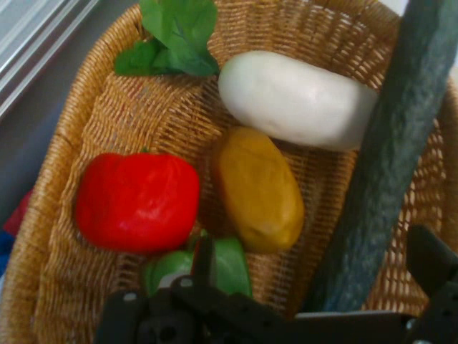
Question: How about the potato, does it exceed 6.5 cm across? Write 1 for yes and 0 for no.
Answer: 0

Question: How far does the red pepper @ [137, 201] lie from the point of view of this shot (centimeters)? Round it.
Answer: 26 cm

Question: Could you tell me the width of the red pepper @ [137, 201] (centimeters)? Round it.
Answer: 8 cm

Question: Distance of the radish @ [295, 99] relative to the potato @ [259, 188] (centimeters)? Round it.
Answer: 7 cm

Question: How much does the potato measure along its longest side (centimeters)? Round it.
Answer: 9 cm

